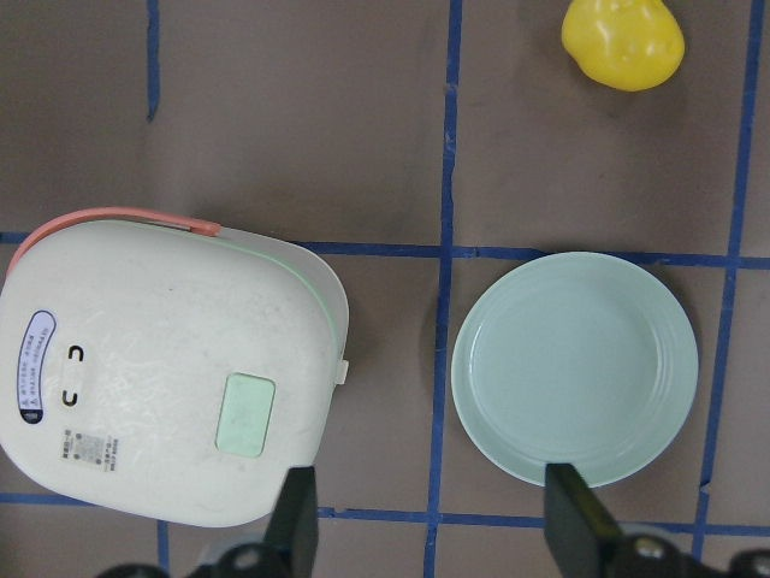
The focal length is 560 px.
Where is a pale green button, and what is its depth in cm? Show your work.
Position in the image: (244, 416)
Edge pixels: (237, 454), (253, 375)
Apparent size = sqrt((253 - 237)^2 + (454 - 375)^2) = 81 px
Actual size: about 4.6 cm
Distance = focal length * actual size / apparent size = 560 * 4.6 / 81 = 31.8 cm
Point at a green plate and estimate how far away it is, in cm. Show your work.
Position in the image: (575, 355)
Edge pixels: (451, 369), (697, 369)
Apparent size = 697 - 451 = 246 px
Actual size: about 20.6 cm
Distance = focal length * actual size / apparent size = 560 * 20.6 / 246 = 46.9 cm
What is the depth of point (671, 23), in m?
0.41
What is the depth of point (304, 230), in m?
0.47
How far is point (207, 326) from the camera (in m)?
0.29
